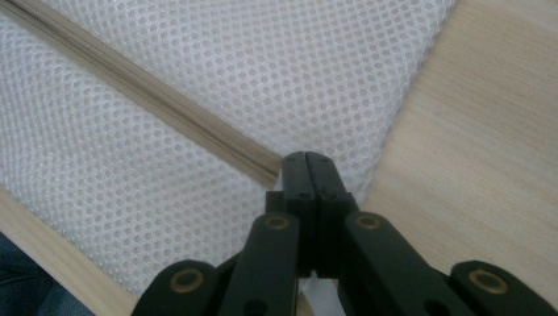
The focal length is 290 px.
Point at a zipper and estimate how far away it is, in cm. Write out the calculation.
Location: (136, 83)
Edges: (132, 99), (148, 74)
Size in pixels = sqrt((148 - 132)^2 + (99 - 74)^2) = 30 px
Real size: about 1.4 cm
Distance = focal length * real size / size in pixels = 290 * 1.4 / 30 = 13.5 cm
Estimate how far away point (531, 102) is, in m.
0.109
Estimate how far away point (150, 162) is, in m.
0.119
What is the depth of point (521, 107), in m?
0.110
